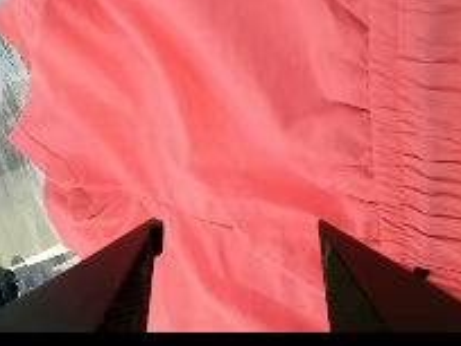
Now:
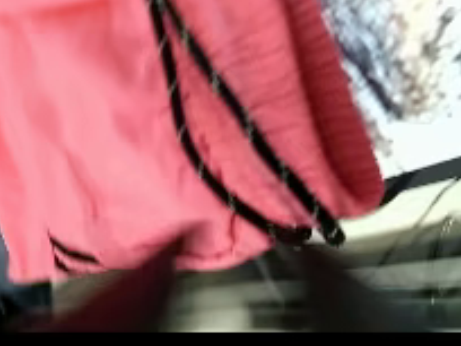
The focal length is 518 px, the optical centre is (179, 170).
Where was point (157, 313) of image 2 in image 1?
on the gripper
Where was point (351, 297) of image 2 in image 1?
on the gripper
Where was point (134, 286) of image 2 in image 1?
on the gripper
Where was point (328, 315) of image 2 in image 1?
on the gripper
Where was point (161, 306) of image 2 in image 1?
on the gripper
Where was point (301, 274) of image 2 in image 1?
on the gripper
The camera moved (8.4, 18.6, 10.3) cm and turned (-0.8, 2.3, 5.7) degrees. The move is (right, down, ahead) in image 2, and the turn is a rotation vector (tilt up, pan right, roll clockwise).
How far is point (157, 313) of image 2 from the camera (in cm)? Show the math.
Same point in image 1: it moves with the camera, so can't triangulate
Depth by eye ≈ 10.6 cm
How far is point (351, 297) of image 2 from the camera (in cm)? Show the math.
Same point in image 1: it moves with the camera, so can't triangulate
Depth by eye ≈ 11.2 cm
